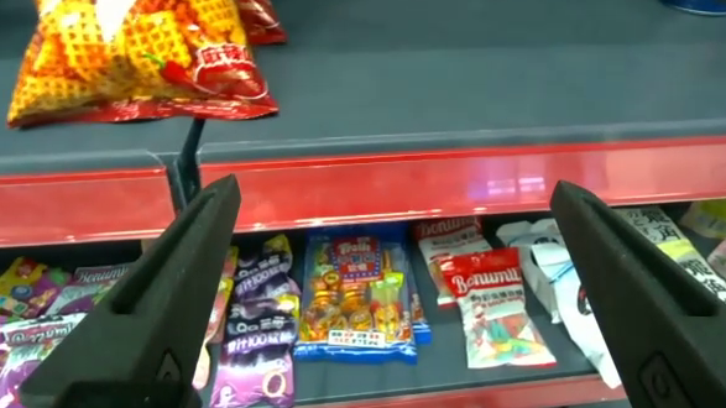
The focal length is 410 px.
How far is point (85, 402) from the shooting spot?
0.06 meters

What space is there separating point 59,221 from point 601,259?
246mm

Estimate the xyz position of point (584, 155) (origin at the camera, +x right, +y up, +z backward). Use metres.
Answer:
(0.121, 0.027, -0.219)

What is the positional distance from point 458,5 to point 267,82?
0.21 meters

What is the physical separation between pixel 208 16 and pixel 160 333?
19.5 centimetres

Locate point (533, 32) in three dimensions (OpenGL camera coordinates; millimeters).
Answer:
(142, 142, -333)

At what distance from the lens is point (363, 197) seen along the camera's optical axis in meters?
0.22

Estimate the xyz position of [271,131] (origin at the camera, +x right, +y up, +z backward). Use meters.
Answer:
(-0.050, 0.040, -0.223)

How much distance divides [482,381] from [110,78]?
483mm

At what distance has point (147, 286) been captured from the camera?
0.09m

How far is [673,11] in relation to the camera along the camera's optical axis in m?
0.37

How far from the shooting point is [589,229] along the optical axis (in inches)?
4.27

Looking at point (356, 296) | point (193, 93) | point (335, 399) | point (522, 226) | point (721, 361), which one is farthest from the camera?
point (522, 226)

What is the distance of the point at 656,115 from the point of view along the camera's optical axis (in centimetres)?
23.6

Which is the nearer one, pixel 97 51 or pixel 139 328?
pixel 139 328

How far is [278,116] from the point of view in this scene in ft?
0.77

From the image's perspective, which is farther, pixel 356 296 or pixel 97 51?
pixel 356 296

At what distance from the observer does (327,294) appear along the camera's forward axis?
0.54m

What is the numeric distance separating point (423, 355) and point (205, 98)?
16.16 inches

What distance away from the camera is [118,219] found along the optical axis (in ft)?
0.70

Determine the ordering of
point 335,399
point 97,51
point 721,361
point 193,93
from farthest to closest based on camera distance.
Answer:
point 335,399
point 193,93
point 97,51
point 721,361

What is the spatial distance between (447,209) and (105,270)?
57.6 cm

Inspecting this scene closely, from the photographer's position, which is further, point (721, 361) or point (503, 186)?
point (503, 186)
